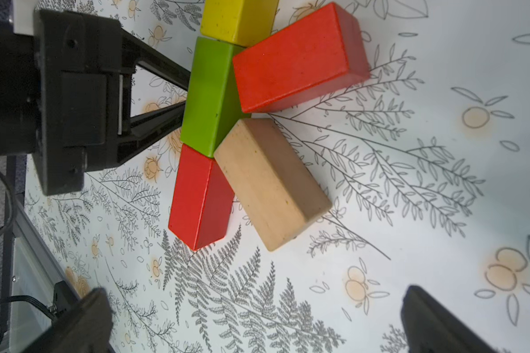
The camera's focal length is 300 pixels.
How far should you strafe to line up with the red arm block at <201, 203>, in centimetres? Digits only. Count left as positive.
+3
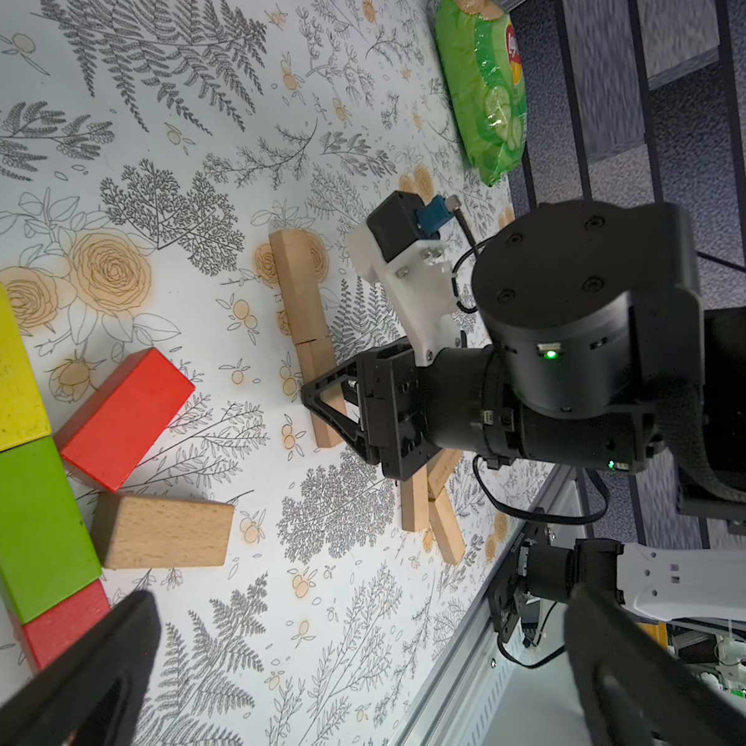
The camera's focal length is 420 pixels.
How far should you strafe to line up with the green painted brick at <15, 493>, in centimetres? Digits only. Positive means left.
+13
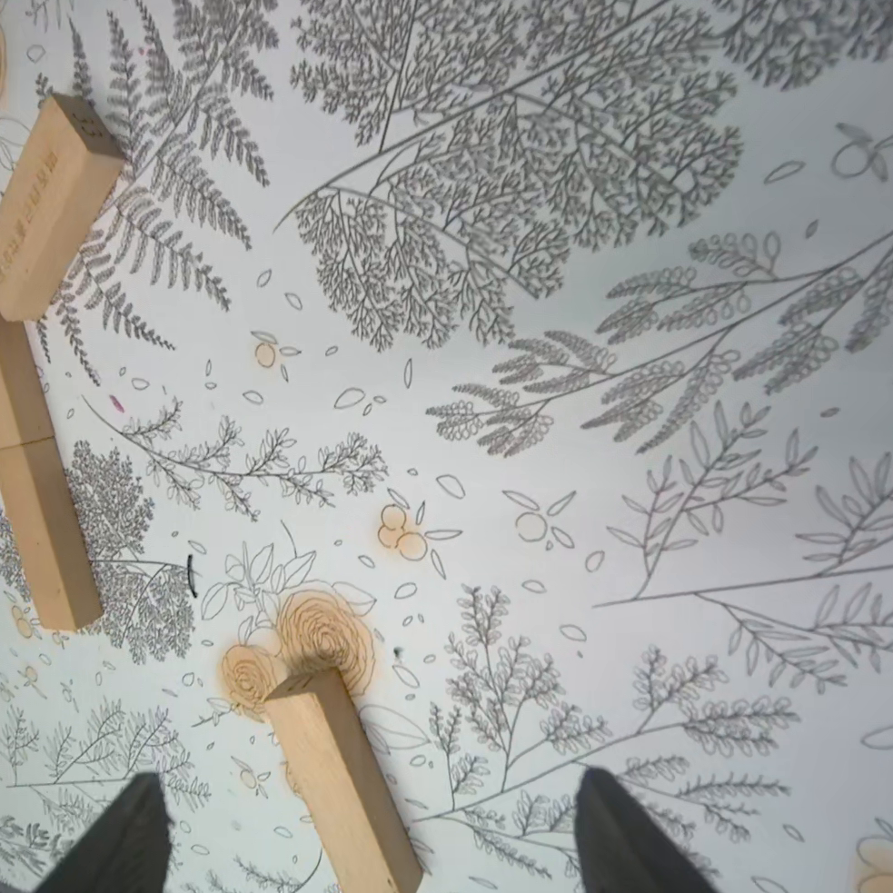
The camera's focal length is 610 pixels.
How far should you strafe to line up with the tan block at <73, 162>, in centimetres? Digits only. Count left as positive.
+9
